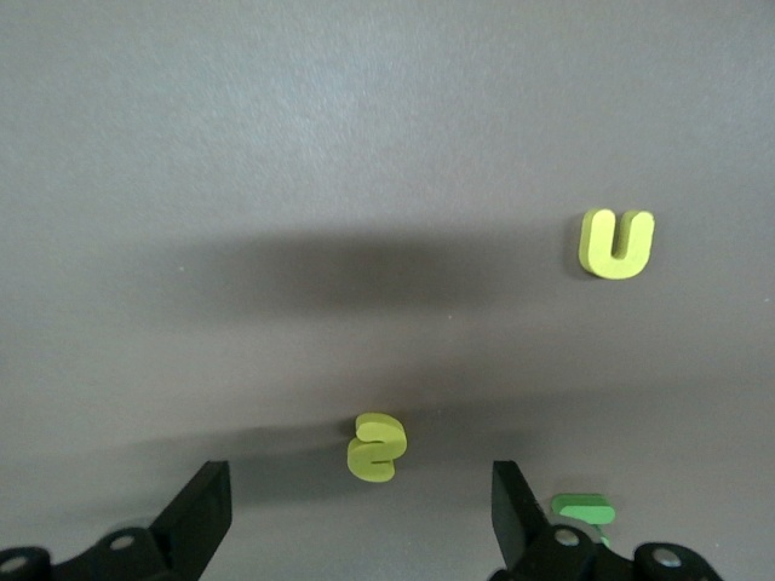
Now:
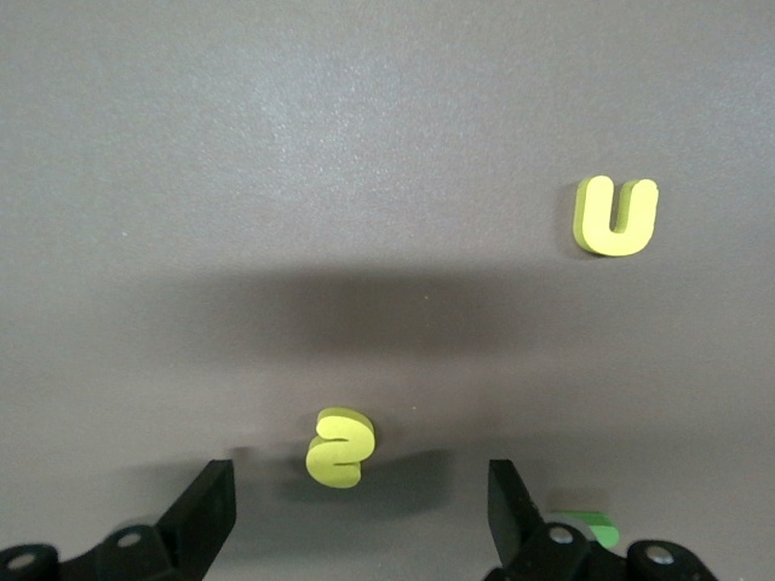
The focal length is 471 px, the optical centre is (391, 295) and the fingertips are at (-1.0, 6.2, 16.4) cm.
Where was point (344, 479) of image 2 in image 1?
[380, 475]
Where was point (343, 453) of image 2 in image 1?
[379, 453]
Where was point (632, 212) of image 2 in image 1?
[631, 241]
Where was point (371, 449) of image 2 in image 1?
[403, 449]
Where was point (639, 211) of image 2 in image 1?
[638, 240]
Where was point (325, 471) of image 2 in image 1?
[363, 468]
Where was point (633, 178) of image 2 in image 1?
[632, 208]
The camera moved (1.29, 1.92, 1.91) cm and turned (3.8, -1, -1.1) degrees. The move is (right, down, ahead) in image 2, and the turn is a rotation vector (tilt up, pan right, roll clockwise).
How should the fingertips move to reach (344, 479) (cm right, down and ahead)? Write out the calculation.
Same point in image 1: (380, 475)
Lens distortion: small
Without the rotation = (380, 475) rotated by (-3.8, 1, 1.1) degrees = (384, 512)
Disparity in x = 384 − 344 = 40 px
Pixels from centre = 384 − 391 = -7 px
Depth = (focal length × move right − pixels from centre × move ahead) ÷ disparity = (471 × 1.29 − (-7) × 1.91) ÷ 40 = (607.59 − (-13.37)) ÷ 40 = 620.96 ÷ 40 = 15.5 cm
Right of the camera = (x − centre x) × depth ÷ focal length = (344 − 391) × 15.5 ÷ 471 = -1.5 cm
Down from the camera = (y − centre y) × depth ÷ focal length = (479 − 295) × 15.5 ÷ 471 = 6.1 cm
From the fingertips = (right, down, depth) − fingertips = (-1.5, 6.1, 15.5) − (-1.0, 6.2, 16.4) = (-0.5, -0.1, -0.9) cm
Between the fingers? yes
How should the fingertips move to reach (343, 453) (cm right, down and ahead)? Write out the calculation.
Same point in image 1: (379, 453)
Lens distortion: small
Without the rotation = (379, 453) rotated by (-3.8, 1, 1.1) degrees = (384, 488)
Disparity in x = 384 − 343 = 41 px
Pixels from centre = 384 − 391 = -7 px
Depth = (focal length × move right − pixels from centre × move ahead) ÷ disparity = (471 × 1.29 − (-7) × 1.91) ÷ 41 = (607.59 − (-13.37)) ÷ 41 = 620.96 ÷ 41 = 15.1 cm
Right of the camera = (x − centre x) × depth ÷ focal length = (343 − 391) × 15.1 ÷ 471 = -1.5 cm
Down from the camera = (y − centre y) × depth ÷ focal length = (453 − 295) × 15.1 ÷ 471 = 5.1 cm
From the fingertips = (right, down, depth) − fingertips = (-1.5, 5.1, 15.1) − (-1.0, 6.2, 16.4) = (-0.5, -1.1, -1.3) cm
Between the fingers? maybe
